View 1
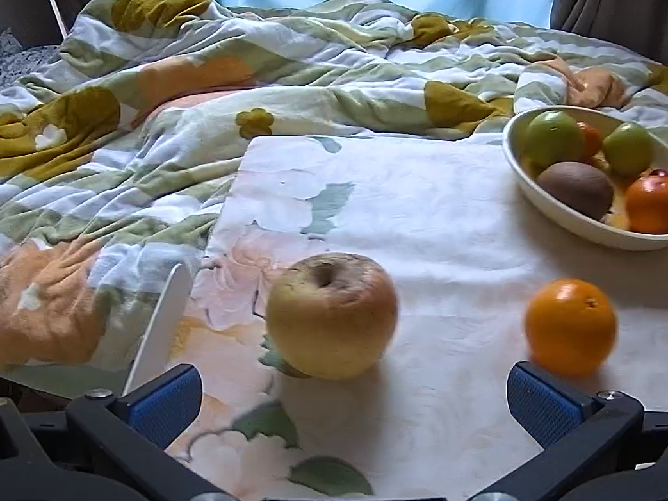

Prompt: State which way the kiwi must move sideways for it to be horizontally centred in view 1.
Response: Left

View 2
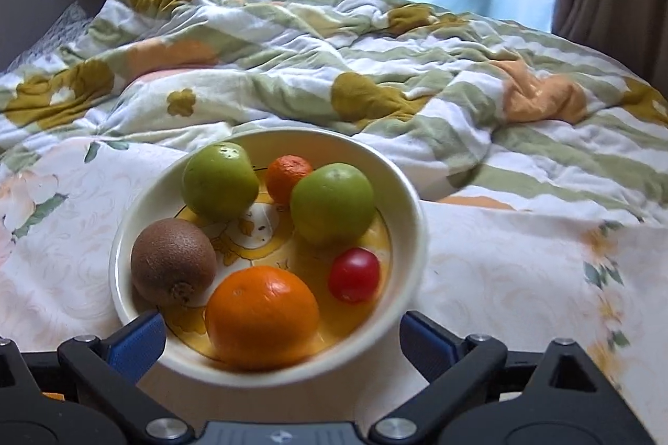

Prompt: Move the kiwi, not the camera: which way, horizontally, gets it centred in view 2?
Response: Right

